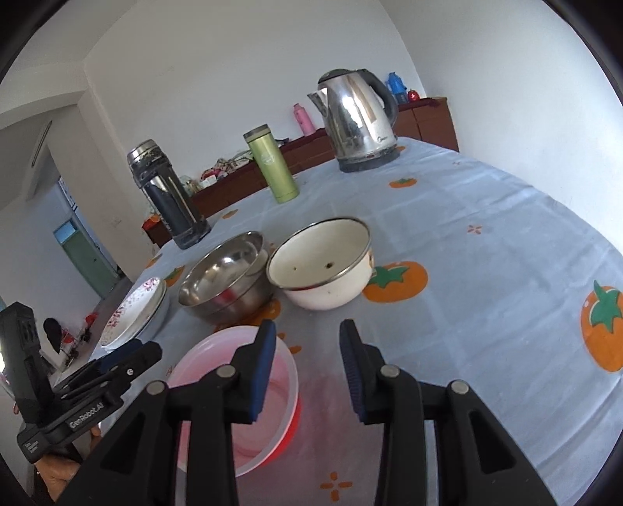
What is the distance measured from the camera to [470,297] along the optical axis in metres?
0.159

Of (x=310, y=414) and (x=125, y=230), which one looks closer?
(x=310, y=414)

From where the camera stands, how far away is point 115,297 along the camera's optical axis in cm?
368.6

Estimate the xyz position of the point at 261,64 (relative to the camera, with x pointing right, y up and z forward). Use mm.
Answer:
(-438, 2069, 1760)

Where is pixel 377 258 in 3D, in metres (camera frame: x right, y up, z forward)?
(0.078, 0.008, 0.249)

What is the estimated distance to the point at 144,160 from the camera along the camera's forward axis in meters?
0.469

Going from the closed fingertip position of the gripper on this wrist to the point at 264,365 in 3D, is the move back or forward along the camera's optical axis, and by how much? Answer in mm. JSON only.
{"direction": "back", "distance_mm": 42}

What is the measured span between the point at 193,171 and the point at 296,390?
2931 millimetres

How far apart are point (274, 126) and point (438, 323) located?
2.557 m

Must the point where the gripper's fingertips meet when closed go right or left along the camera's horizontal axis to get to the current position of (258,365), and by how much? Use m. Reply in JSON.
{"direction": "left", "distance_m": 0.018}

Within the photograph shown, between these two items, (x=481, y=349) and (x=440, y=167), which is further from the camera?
(x=440, y=167)

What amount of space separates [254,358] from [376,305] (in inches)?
5.60

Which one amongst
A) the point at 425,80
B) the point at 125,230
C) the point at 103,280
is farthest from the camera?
the point at 103,280

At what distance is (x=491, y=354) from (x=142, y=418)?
19.1cm

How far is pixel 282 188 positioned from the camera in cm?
52.1

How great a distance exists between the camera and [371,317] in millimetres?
194

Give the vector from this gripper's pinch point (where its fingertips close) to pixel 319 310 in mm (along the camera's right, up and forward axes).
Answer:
(13, -3, 85)

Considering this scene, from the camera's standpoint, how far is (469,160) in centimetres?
33.9

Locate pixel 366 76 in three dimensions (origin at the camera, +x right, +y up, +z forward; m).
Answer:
(0.148, 0.449, 0.419)

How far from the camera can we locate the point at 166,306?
0.344m

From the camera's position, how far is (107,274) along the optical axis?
4.390 m

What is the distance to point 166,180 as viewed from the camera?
50.2cm

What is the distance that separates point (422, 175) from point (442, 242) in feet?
0.669

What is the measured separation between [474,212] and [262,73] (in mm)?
2571

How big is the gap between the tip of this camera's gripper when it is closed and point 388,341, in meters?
0.077

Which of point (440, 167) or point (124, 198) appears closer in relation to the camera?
point (440, 167)

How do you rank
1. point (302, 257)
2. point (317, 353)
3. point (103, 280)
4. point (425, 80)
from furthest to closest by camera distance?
point (103, 280)
point (425, 80)
point (302, 257)
point (317, 353)
